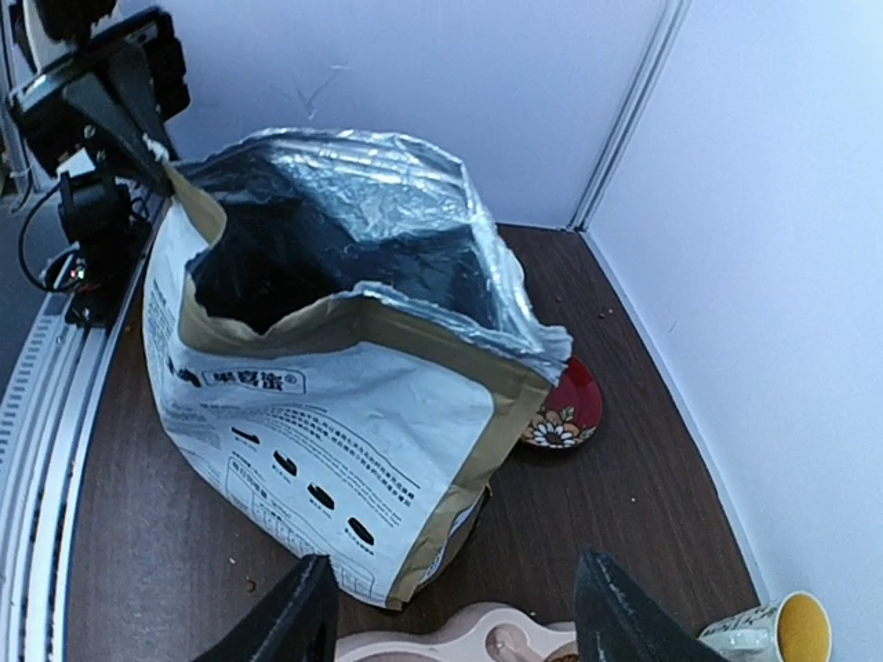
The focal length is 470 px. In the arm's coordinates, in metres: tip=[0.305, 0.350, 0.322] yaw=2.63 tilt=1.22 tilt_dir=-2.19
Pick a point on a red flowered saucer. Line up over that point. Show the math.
Red flowered saucer: at (566, 421)
Where the gripper would land: below the picture
Offset right in the picture ≈ 0.216 m
Offset up in the picture ≈ 0.263 m
Picture right, in the arm's axes = (cos(yaw), sin(yaw)) = (cos(2.63), sin(2.63)) = (-0.872, 0.490)
Picture up, in the arm's axes = (-sin(yaw), cos(yaw)) = (-0.490, -0.872)
Move = offset right × picture right + offset up × picture up = 0.216 × (-0.872, 0.490) + 0.263 × (-0.490, -0.872) = (-0.317, -0.123) m
Goal = tip + move = (0.305, 0.350) + (-0.317, -0.123) = (-0.012, 0.227) m
Length of the move = √((-0.317)² + (-0.123)²) = 0.340 m
Lined up before the move (within 0.02 m)? 0.340 ≥ 0.02, so no
